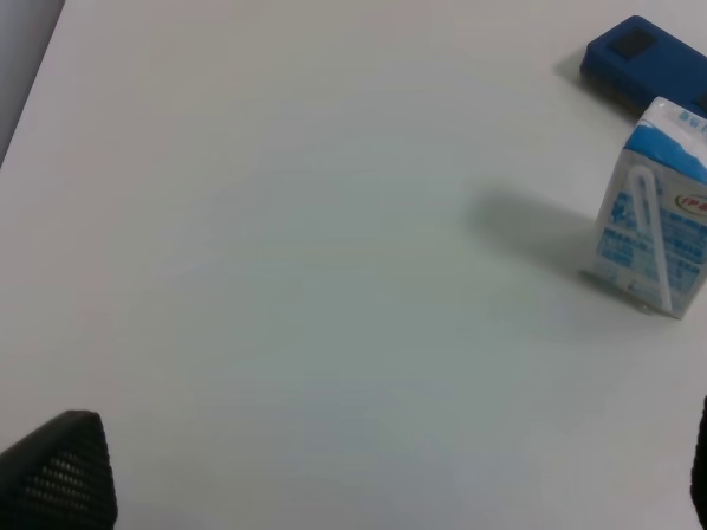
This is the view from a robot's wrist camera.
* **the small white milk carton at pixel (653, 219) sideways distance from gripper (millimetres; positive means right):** 120
